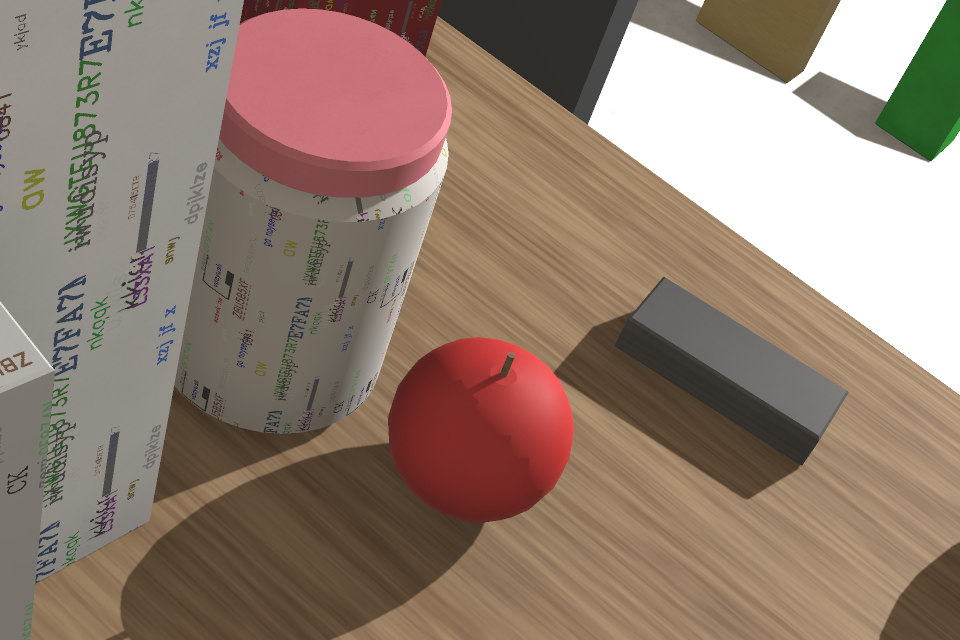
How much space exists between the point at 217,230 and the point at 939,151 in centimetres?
182.5

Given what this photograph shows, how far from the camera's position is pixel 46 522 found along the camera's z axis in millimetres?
453

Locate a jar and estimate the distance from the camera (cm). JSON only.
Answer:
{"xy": [311, 219], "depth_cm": 45.7}

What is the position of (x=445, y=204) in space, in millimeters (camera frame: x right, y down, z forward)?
(-15, -49, 646)

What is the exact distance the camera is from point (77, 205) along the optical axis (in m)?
0.360

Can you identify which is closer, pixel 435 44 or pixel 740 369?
pixel 740 369

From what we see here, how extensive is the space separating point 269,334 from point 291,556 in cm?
7.6

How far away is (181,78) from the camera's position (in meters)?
0.355

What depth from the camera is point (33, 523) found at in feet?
1.157

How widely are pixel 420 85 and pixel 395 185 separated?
0.129ft

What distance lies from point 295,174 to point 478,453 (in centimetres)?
11.2

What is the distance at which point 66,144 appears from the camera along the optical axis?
342 mm

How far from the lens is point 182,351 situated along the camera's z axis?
0.520 meters

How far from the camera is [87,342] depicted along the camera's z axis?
15.86 inches

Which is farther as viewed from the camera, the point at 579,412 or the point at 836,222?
the point at 836,222

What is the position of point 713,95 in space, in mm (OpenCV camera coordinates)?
(326, -313, 2107)

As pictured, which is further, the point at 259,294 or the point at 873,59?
the point at 873,59

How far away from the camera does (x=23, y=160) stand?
335mm
